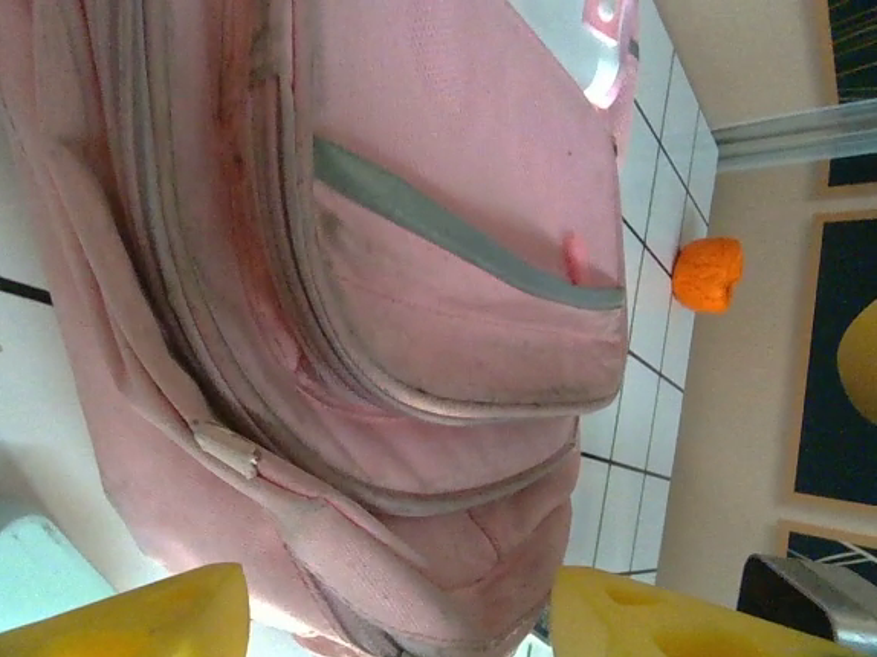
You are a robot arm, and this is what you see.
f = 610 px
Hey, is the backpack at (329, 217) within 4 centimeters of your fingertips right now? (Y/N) N
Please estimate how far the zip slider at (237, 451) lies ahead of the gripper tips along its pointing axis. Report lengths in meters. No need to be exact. 0.03
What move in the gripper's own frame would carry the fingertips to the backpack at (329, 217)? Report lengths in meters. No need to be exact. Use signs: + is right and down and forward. (-0.01, -0.04, 0.07)
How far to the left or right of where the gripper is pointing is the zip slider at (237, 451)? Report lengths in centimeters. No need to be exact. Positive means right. -3
